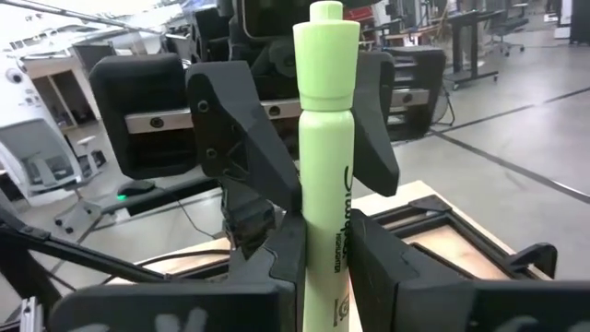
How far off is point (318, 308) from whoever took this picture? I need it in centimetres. Approximately 9.7 cm
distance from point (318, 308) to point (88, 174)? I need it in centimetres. Approximately 355.1 cm
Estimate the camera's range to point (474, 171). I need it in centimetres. Approximately 233.2 cm
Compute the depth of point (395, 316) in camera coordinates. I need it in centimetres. Approximately 6.1 cm
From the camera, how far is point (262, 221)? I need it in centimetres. Approximately 50.5 cm
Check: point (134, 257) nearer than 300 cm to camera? Yes
